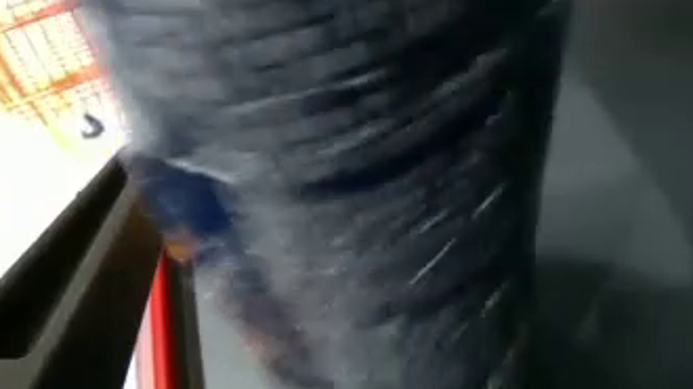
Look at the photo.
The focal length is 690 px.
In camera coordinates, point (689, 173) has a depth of 0.211 m.
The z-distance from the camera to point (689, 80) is 0.232 m.
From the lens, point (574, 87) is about 0.237 m away.
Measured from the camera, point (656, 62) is 0.239 m away.
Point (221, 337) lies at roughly 0.198 m from the camera.
